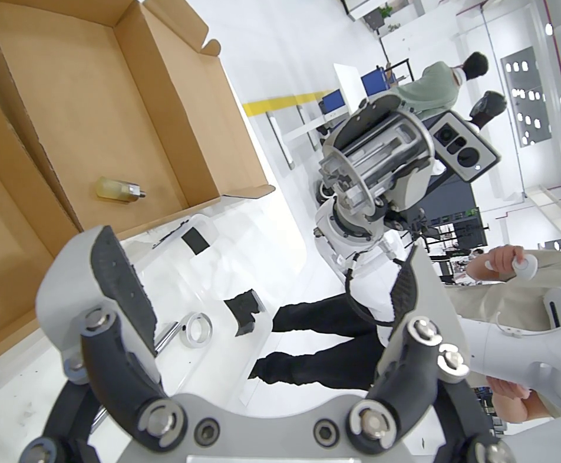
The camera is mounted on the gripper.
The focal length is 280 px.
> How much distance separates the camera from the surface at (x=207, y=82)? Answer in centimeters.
56.0 centimeters
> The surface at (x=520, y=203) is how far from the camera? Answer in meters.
5.724 meters
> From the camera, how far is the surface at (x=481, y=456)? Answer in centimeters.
6.2 centimeters
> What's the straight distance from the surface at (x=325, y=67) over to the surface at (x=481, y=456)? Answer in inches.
185.8 inches
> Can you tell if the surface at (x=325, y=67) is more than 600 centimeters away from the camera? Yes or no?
no
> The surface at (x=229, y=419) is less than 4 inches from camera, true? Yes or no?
yes
